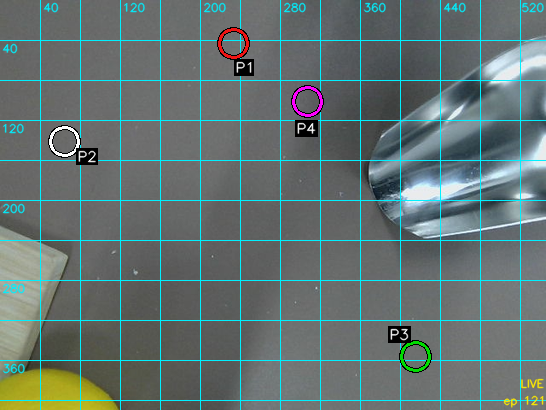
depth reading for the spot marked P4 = 26.0cm
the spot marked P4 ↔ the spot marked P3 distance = 18.2cm
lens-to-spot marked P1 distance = 26.2cm
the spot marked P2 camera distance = 26.5cm
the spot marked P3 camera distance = 25.7cm
